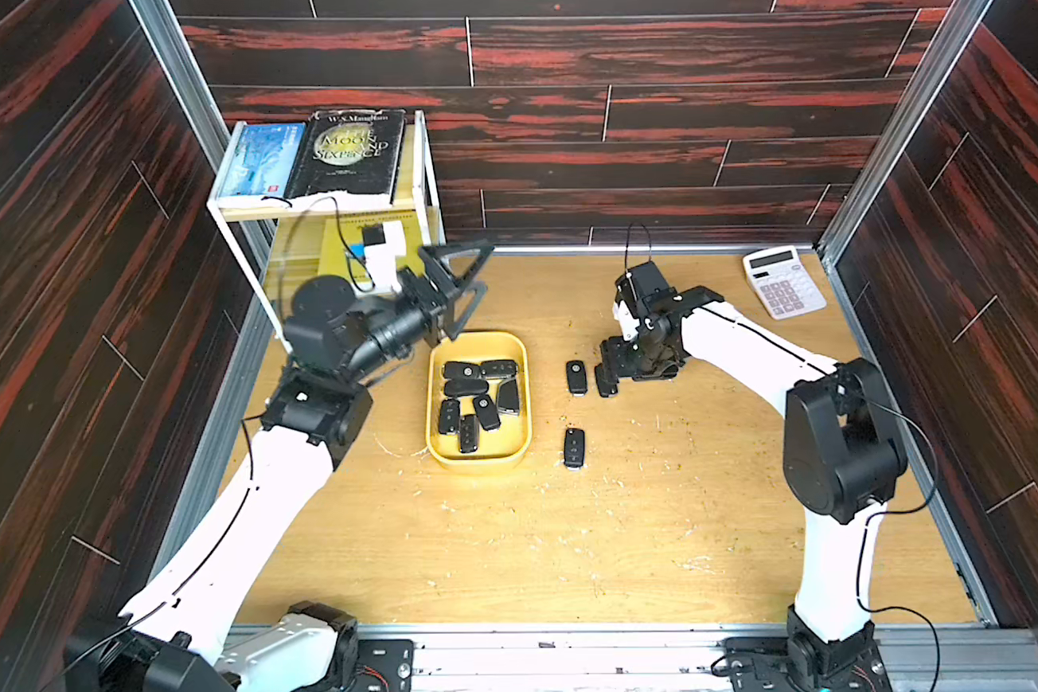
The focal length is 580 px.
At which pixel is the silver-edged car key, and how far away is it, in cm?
(468, 430), 95.4 cm
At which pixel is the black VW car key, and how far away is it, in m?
(488, 419), 0.975 m
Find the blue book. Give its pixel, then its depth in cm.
(263, 162), 87.1 cm
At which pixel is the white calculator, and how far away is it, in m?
(782, 277), 1.155 m
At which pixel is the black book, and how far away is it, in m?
(341, 152), 0.879 m
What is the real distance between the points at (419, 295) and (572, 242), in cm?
71.3
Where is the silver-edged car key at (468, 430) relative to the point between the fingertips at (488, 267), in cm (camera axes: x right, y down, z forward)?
-4.9, 24.5, 28.5
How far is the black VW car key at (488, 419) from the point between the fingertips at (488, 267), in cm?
38.3
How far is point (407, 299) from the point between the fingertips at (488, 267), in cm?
10.6
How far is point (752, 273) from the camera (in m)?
1.160
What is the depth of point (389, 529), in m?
0.879
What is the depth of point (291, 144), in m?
0.900
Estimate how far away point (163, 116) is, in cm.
90.8
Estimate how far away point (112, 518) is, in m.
0.795
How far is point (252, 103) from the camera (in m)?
0.986
